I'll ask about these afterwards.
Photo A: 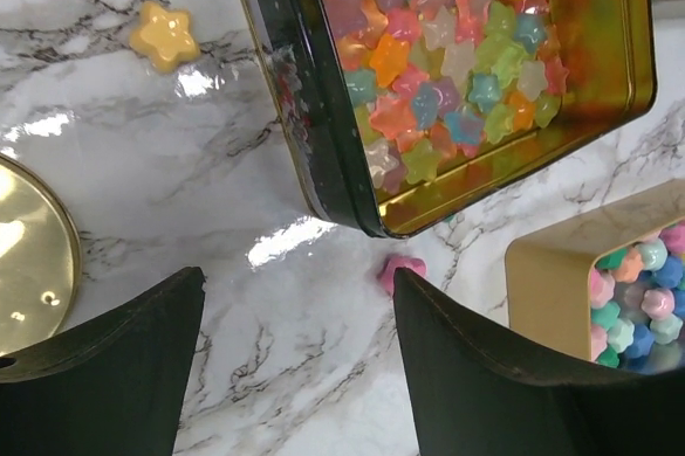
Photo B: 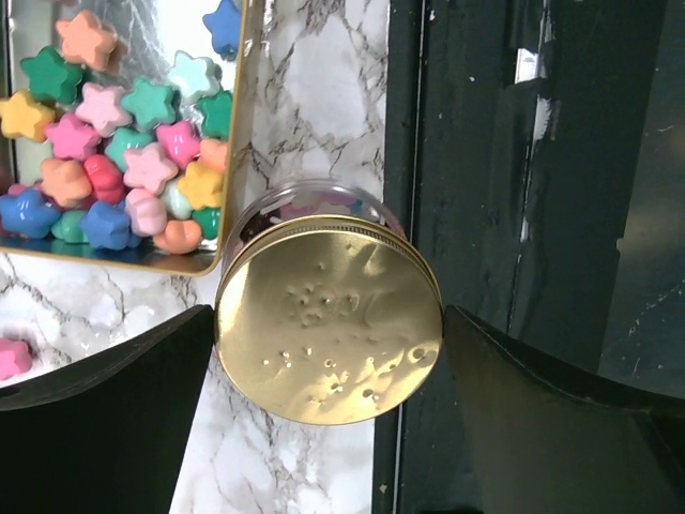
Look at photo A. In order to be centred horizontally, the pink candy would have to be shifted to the left.
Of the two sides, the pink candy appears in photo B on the left.
